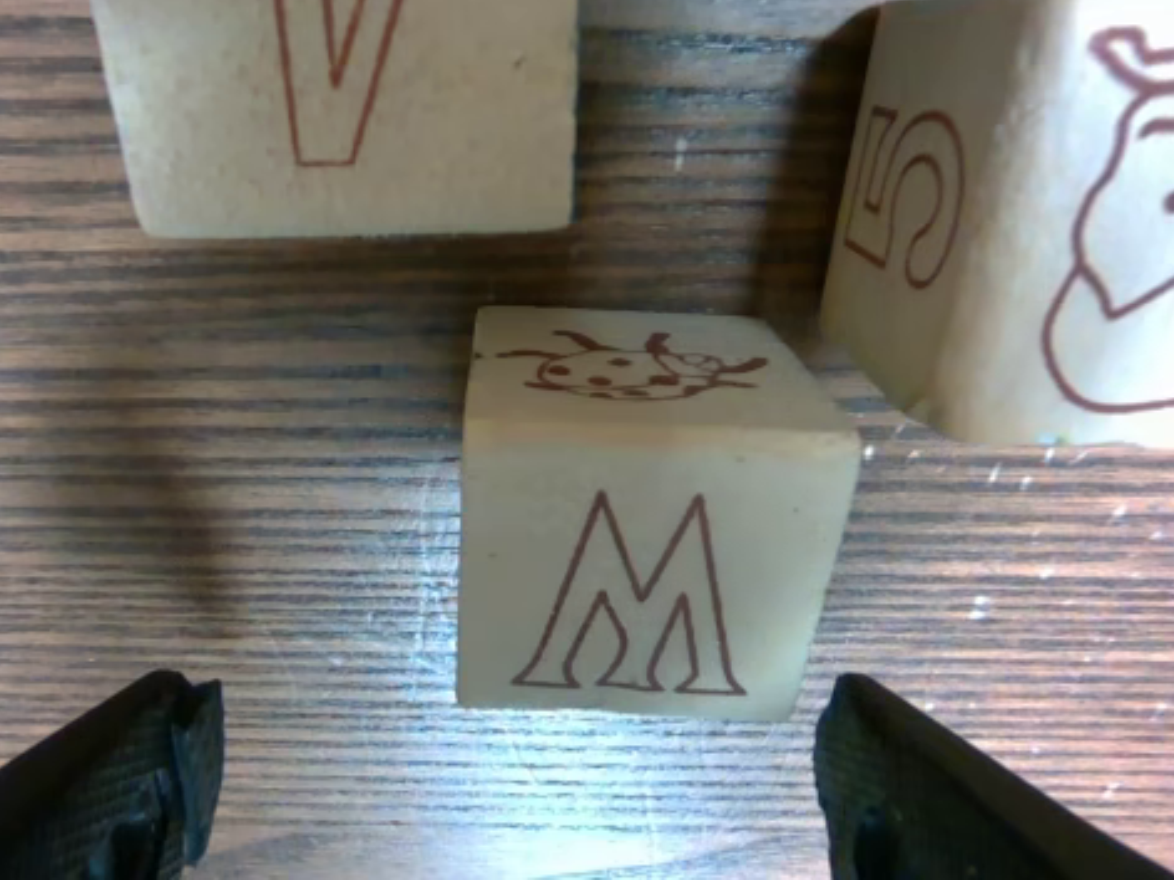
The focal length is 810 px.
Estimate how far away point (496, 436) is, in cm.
6.2
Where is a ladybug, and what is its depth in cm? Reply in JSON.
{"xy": [650, 374], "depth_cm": 7.1}
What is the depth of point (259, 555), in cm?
10.4
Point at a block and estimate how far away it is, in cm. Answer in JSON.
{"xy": [662, 468], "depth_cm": 6.2}
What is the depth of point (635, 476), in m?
0.063
